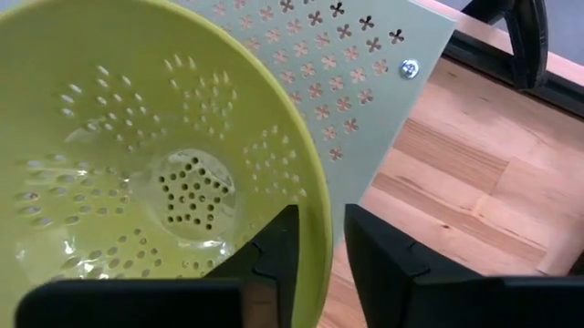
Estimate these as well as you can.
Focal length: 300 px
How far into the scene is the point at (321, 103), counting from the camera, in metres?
That's 0.149 m.
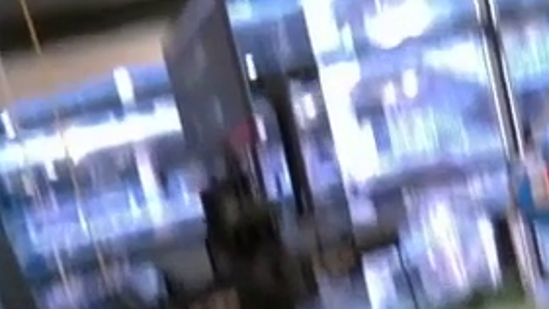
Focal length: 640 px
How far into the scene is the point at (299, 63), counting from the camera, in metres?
That's 3.698 m.
